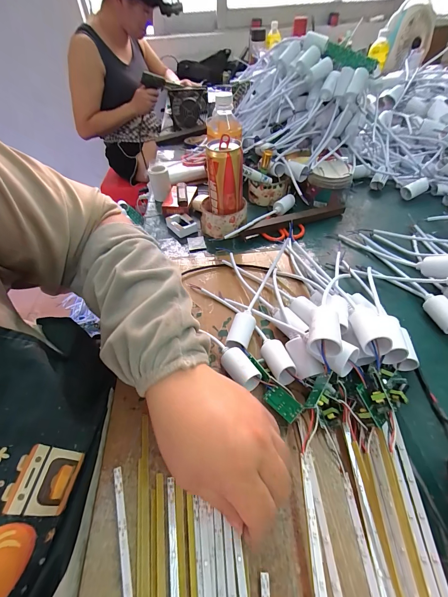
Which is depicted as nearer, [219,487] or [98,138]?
[219,487]

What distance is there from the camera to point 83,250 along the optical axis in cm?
28.1

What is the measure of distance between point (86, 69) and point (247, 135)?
2.924ft

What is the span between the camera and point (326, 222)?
1.711 feet

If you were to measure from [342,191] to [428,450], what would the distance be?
1.660ft

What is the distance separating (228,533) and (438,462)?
200 mm

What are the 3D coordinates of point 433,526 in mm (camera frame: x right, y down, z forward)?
(169, 184, 218)

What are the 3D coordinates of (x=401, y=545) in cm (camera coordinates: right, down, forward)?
(13.0, 18.1, 19.8)

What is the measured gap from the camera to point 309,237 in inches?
19.23

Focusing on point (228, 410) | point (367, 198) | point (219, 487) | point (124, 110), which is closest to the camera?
point (219, 487)

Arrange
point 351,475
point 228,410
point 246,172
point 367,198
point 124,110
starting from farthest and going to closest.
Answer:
point 124,110
point 367,198
point 246,172
point 351,475
point 228,410

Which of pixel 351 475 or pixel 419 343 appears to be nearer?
pixel 351 475

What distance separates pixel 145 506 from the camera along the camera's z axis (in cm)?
23.3

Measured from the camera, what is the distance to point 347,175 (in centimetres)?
49.7

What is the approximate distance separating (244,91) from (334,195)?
35.1 cm

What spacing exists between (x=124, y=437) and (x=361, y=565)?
0.222 metres

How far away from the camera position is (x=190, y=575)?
201mm

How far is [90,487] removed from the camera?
0.808 feet

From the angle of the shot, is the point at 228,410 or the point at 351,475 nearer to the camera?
the point at 228,410

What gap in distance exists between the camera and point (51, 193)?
0.248m

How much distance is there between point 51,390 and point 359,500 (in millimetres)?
273

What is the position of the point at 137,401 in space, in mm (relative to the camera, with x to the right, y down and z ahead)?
(-96, 115, 300)

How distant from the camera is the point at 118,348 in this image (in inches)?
8.56
